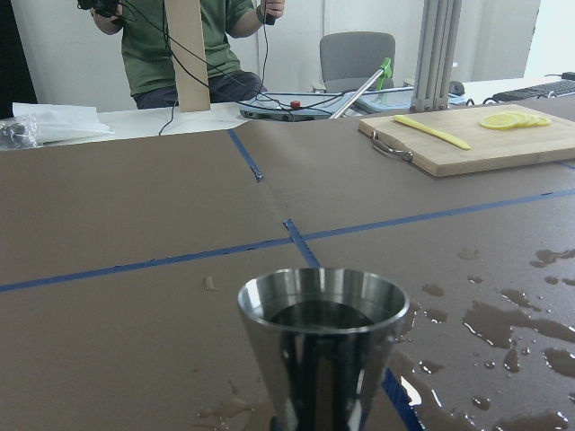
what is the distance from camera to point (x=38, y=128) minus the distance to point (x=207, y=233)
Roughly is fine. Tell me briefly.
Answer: by 53 centimeters
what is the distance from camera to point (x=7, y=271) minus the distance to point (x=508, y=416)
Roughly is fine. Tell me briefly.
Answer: by 13 centimeters
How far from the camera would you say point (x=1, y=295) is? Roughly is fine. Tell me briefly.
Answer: 33 centimeters.
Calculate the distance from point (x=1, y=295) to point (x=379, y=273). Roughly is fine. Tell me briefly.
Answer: I'd say 31 centimeters.
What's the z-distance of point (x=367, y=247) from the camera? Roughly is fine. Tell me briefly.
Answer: Estimated at 39 centimeters.
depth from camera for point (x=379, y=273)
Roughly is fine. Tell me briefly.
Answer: 35 centimeters, roughly.
